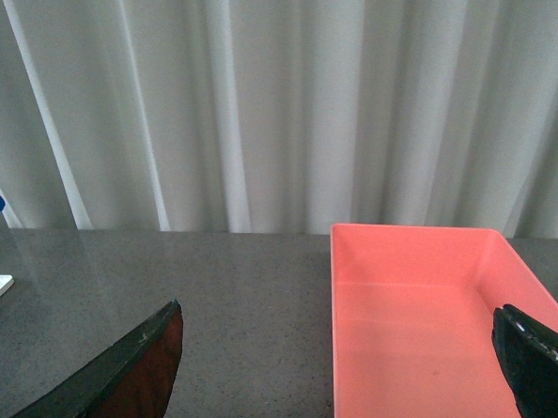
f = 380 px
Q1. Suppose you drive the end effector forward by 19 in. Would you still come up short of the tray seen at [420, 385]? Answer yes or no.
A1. no

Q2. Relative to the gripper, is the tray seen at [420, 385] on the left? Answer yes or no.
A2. no

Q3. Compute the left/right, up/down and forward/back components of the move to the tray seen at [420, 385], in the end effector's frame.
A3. 5.1 in to the right / 11.8 in down / 8.1 in forward

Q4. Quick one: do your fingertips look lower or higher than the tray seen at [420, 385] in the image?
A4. higher

